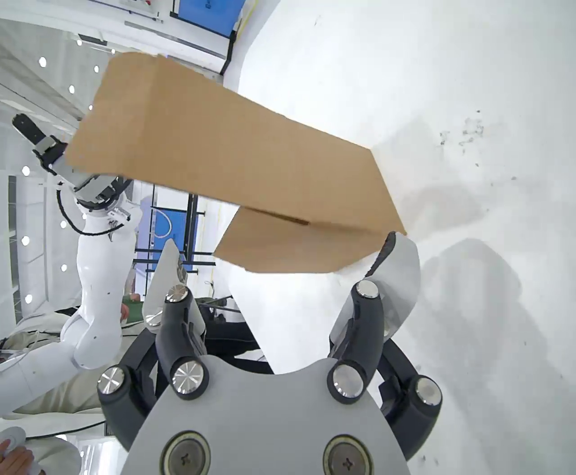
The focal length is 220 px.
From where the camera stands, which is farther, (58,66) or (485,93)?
(58,66)

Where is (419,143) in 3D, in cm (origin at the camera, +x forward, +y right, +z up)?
(13.6, 9.4, 6.2)

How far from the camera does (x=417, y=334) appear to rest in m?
0.13

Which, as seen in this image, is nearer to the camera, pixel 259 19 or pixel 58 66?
pixel 259 19

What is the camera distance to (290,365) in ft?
0.83

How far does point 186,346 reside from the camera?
0.228 feet

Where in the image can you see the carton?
(224, 158)

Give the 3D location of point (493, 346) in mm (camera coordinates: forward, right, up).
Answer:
(95, 104, -51)

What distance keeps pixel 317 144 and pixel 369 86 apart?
0.306ft

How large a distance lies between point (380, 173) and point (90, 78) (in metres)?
5.57

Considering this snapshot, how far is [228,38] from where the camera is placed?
10.315 feet

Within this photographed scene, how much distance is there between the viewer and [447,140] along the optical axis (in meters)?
0.12

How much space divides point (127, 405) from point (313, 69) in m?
0.34

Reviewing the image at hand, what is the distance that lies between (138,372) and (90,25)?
179.03 inches

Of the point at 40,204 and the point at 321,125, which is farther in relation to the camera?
the point at 40,204

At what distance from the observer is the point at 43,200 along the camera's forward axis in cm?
352.3

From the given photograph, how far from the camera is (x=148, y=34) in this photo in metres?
2.88

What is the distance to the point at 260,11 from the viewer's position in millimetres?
2259
